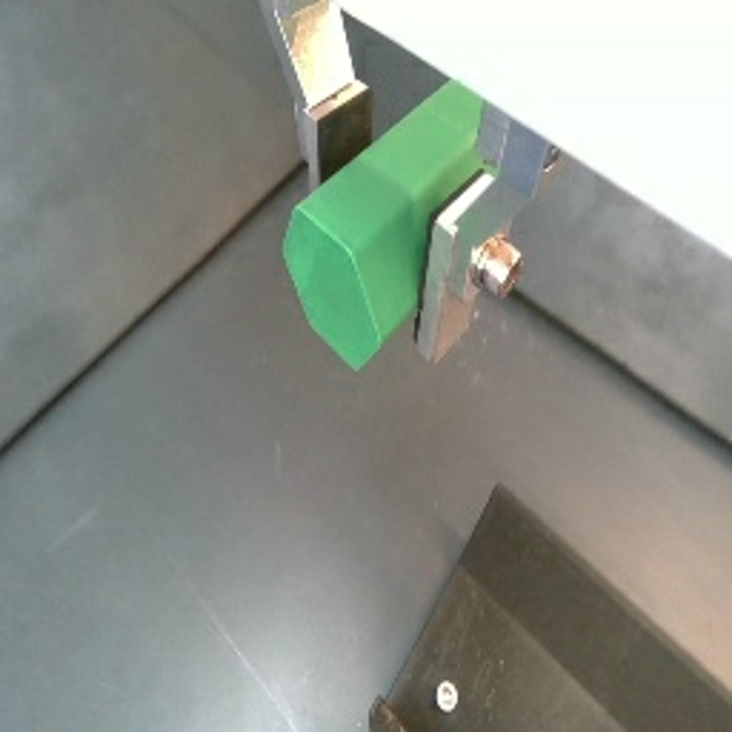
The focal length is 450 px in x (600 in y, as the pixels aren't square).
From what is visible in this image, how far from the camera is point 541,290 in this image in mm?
311

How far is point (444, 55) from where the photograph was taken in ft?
0.260

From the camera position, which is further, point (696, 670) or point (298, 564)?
point (298, 564)

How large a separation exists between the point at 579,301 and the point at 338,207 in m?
0.233

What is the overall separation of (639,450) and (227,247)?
311mm

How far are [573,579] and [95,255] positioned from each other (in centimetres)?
32.5

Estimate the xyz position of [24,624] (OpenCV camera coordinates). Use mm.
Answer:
(-181, 105, 242)

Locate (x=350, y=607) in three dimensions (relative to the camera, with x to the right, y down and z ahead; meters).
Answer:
(-0.004, 0.096, 0.240)

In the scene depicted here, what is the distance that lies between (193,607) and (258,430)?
8.6 centimetres

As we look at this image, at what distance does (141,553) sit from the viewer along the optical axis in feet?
0.840

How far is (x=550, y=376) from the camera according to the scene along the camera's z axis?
0.981 feet

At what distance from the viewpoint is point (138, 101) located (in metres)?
0.313

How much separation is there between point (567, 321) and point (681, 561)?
125mm

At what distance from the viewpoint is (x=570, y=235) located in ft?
0.985

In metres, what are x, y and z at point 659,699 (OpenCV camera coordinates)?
(0.135, 0.111, 0.198)

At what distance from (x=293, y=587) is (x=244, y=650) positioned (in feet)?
0.111

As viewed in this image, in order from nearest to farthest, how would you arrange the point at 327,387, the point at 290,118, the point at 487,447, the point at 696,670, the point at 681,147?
the point at 681,147
the point at 696,670
the point at 487,447
the point at 327,387
the point at 290,118

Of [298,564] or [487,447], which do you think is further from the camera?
[487,447]

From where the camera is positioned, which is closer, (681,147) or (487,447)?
(681,147)

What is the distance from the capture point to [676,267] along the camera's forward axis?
10.74 inches

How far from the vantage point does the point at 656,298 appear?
27.8cm

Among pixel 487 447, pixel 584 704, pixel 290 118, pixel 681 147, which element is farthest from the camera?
pixel 290 118

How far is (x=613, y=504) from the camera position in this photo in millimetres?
260
